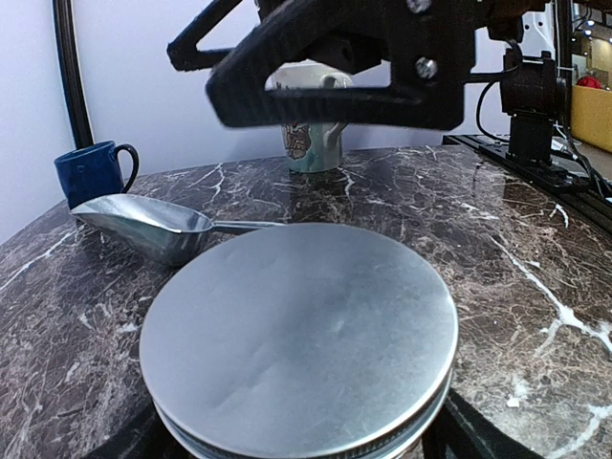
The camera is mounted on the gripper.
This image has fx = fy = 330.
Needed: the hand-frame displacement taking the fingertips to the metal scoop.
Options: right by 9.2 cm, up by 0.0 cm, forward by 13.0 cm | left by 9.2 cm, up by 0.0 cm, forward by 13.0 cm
left by 9.2 cm, up by 0.0 cm, forward by 13.0 cm
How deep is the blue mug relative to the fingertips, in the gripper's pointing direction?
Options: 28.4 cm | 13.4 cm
28.4 cm
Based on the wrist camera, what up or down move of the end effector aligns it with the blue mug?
up by 1.3 cm
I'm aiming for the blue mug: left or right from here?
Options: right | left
left
